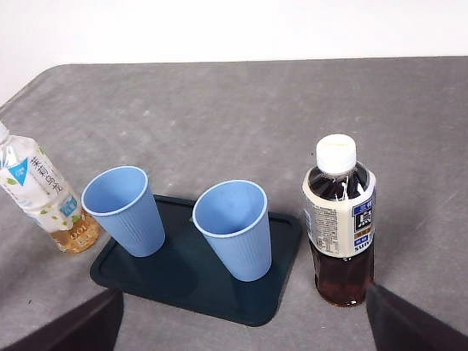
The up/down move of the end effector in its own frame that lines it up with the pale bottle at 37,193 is 90 mm down.
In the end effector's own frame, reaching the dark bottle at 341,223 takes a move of 81 mm to the right, 59 mm down and 191 mm forward.
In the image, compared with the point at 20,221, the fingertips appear lower.
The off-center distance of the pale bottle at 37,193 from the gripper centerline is 259 mm to the left.
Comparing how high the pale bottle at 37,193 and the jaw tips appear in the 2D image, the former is higher.
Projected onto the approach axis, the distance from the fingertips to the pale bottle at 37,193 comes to 352 mm.
